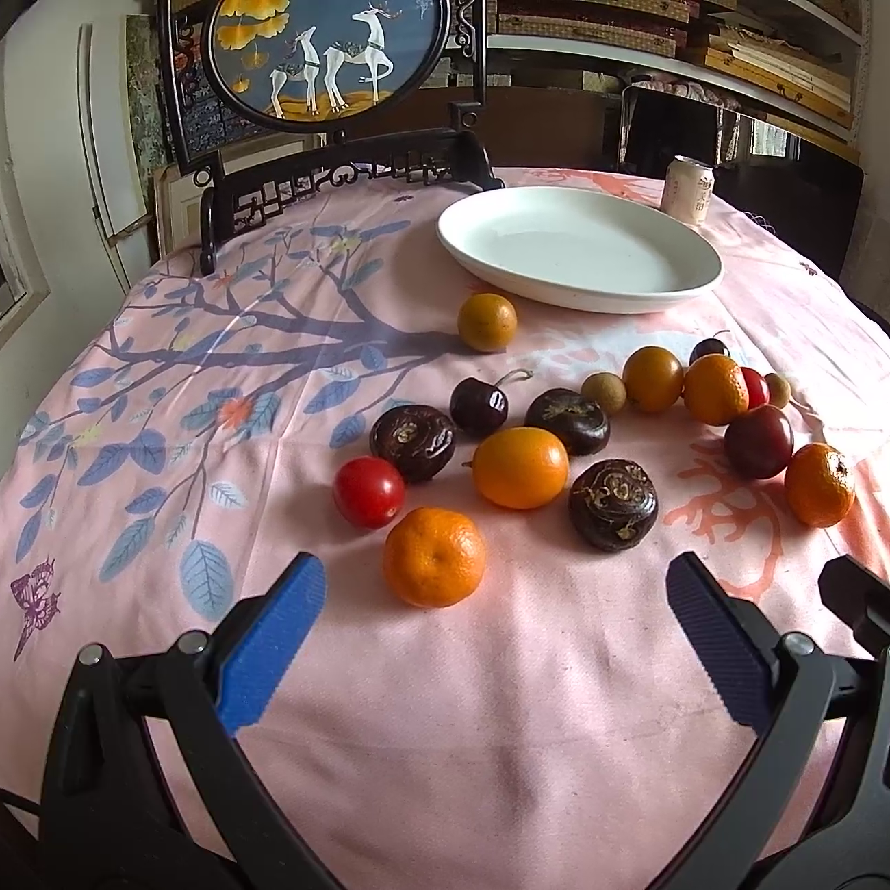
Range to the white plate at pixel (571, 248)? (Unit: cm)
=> Roughly 36.1 centimetres.
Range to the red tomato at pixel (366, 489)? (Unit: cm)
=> Roughly 16.3 centimetres.
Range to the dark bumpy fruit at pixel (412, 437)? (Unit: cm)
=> Roughly 19.1 centimetres.
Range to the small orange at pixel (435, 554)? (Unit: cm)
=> Roughly 14.1 centimetres.
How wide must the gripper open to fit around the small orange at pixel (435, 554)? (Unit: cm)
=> I'd put it at 3.7 centimetres.
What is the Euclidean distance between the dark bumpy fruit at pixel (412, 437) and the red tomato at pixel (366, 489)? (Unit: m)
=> Around 0.038 metres, point to point.
